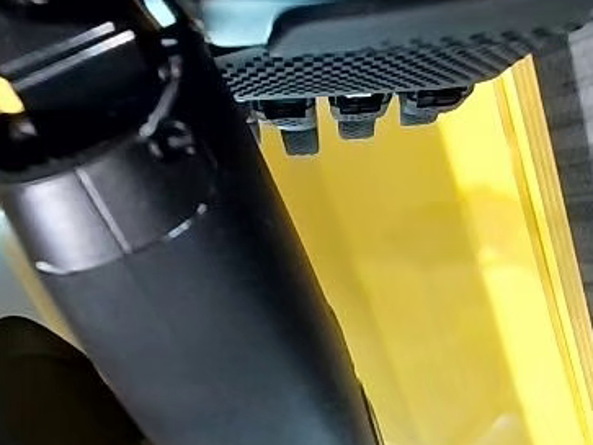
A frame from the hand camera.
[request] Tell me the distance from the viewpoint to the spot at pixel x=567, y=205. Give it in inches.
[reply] That's 27 in.
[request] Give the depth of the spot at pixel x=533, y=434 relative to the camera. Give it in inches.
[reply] It's roughly 25 in from the lens.
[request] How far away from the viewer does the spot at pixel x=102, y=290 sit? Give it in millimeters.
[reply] Maybe 64 mm.
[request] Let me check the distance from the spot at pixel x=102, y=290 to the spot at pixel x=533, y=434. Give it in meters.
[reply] About 0.72 m apart.
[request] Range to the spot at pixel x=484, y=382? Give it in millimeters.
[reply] It's roughly 661 mm from the lens.
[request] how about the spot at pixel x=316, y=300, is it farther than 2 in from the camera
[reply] Yes
